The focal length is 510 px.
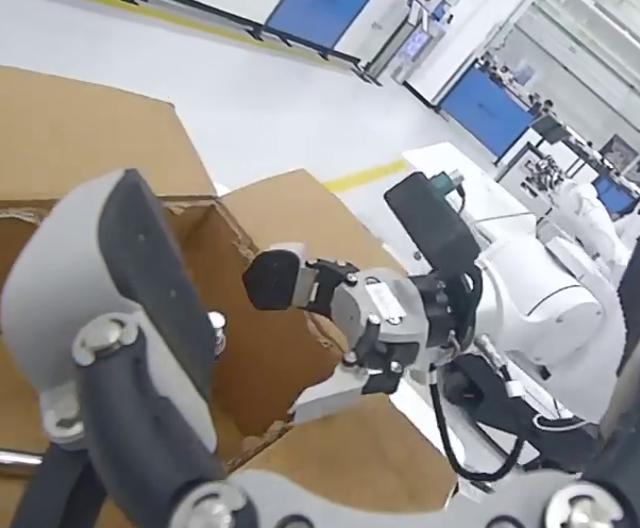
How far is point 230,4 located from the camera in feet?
12.340

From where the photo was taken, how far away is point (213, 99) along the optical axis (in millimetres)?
2826

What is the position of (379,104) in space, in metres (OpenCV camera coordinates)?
(0.653, -1.791, 5.558)

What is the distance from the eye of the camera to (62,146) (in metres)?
0.426

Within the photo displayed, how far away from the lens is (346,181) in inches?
124.95

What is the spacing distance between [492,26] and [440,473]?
791.0 centimetres

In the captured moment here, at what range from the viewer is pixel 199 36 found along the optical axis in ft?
11.199

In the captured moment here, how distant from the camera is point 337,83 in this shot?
506.3 centimetres

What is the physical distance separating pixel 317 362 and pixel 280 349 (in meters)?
0.043

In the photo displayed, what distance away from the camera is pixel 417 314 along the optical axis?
0.365m

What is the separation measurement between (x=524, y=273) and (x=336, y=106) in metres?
4.186

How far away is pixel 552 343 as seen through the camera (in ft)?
1.326

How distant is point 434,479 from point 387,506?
6.7 cm

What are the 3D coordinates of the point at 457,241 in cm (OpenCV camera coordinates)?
(8.1, -1.3, 29.6)

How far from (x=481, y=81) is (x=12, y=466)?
26.966 ft

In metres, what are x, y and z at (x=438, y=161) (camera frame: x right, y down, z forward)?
(0.488, -0.421, 2.036)

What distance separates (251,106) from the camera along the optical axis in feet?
10.186

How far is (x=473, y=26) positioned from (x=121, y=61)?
20.482ft
